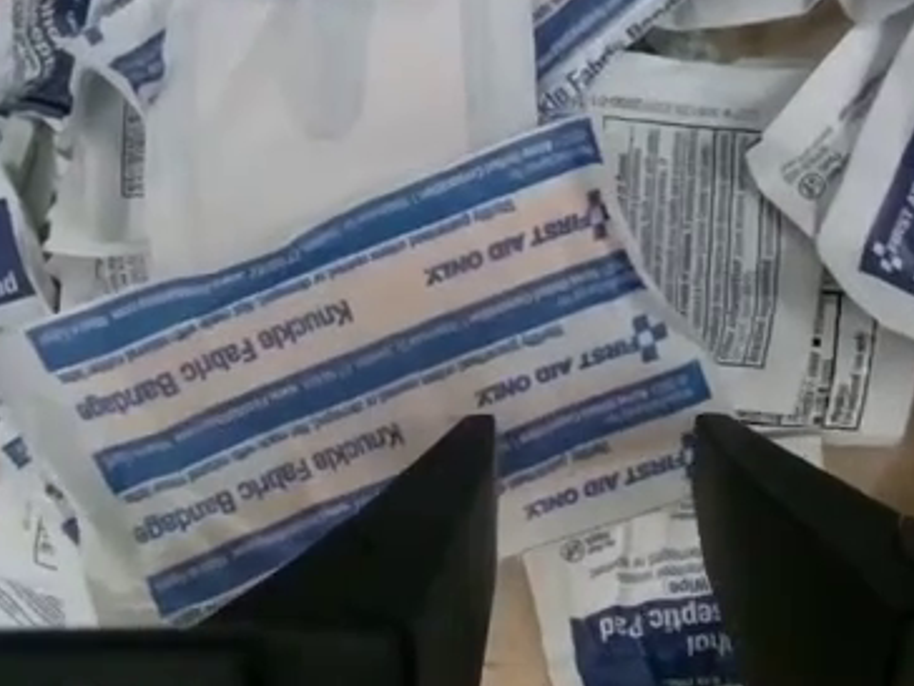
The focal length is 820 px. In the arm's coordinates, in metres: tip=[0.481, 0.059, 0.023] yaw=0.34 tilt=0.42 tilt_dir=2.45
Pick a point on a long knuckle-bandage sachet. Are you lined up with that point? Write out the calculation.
Long knuckle-bandage sachet: at (342, 350)
Spot straight below the gripper: (612, 461)
Error right in the picture ≈ -0.035 m
Error up in the picture ≈ 0.015 m
Picture right, in the arm's axes = (cos(yaw), sin(yaw)) = (cos(0.34), sin(0.34)) = (0.943, 0.333)
Picture up, in the arm's axes = (-sin(yaw), cos(yaw)) = (-0.333, 0.943)
Move = error right * picture right + error up * picture up = -0.035 * (0.943, 0.333) + 0.015 * (-0.333, 0.943) = (-0.038, 0.002) m
New position = tip + move = (0.481, 0.059) + (-0.038, 0.002) = (0.443, 0.061) m
Distance to move = sqrt((-0.038)^2 + 0.002^2) = 0.038 m
Lined up (within 0.02 m)? 0.038 >= 0.02, so no
